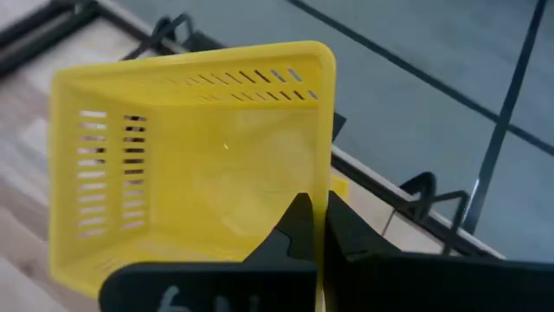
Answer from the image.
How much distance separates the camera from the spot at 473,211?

149.6 cm

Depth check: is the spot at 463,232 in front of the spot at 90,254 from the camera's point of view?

no

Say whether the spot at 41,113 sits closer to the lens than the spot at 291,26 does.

yes

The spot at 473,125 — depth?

174.8 cm

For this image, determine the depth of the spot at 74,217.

15.5 cm

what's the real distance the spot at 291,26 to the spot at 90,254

193.6 cm

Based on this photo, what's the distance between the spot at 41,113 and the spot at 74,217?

45.1 cm

